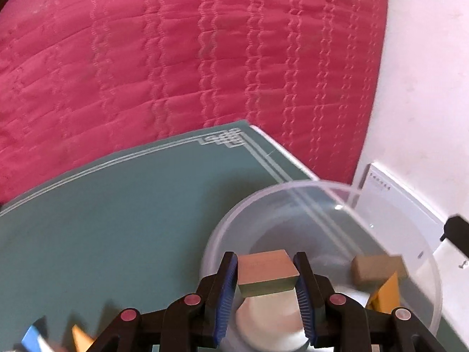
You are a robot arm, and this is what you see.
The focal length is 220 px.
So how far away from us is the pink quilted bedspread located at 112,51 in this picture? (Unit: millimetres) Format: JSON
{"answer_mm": 240}
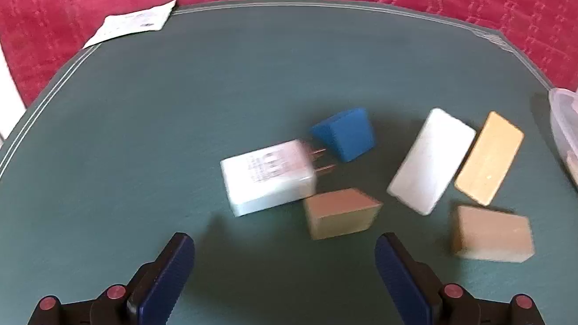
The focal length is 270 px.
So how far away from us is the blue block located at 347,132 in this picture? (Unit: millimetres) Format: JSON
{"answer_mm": 168}
